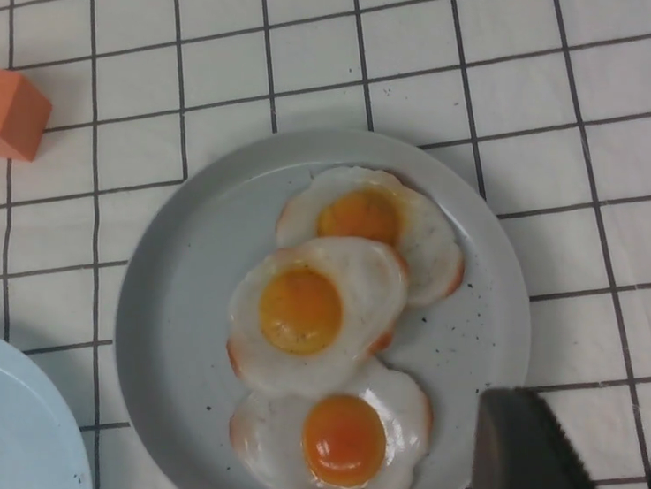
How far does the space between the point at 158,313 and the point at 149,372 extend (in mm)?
29

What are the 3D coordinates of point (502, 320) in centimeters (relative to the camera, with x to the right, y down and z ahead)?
(7.8, 3.4, 36.0)

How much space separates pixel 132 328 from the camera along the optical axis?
37.4cm

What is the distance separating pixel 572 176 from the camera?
378 mm

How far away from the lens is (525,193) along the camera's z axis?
0.38 metres

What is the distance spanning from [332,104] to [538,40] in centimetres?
10.4

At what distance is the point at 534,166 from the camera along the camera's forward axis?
38.2 cm

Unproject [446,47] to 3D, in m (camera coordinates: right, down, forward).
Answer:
(0.060, -0.098, 0.406)

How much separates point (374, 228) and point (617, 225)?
0.11 m

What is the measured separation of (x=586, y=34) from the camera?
1.304 feet

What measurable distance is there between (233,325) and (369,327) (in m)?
0.06

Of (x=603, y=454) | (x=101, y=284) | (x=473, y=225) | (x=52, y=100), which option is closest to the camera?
(x=603, y=454)

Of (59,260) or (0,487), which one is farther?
(59,260)

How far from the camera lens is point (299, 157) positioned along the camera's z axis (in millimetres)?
391

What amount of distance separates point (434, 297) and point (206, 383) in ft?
0.37

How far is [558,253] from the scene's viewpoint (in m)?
0.37

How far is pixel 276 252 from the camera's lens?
37.0cm

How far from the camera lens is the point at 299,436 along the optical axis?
0.35 m

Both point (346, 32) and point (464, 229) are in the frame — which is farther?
point (346, 32)

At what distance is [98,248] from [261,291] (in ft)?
0.31

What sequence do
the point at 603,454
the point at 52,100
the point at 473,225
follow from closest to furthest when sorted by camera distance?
the point at 603,454 → the point at 473,225 → the point at 52,100

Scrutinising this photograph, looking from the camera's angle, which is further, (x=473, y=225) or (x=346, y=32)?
(x=346, y=32)

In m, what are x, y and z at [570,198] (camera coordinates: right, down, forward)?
(0.112, -0.021, 0.375)
